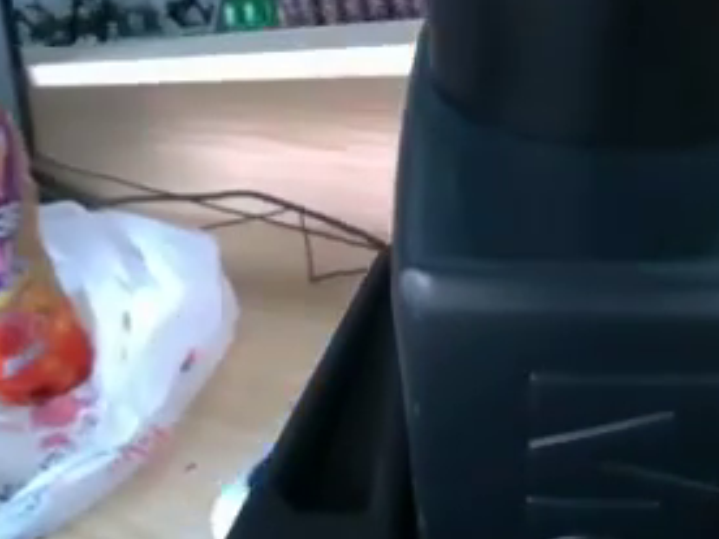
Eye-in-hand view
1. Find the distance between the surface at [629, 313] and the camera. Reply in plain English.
The surface at [629, 313] has a depth from the camera of 5.9 cm.
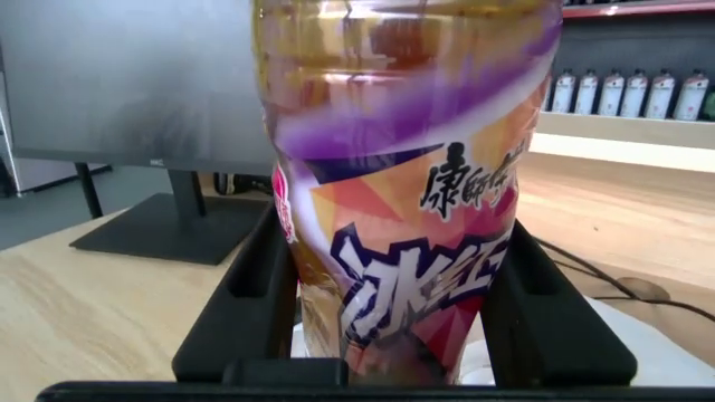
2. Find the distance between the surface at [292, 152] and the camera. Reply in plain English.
The surface at [292, 152] has a depth from the camera of 6.9 cm.
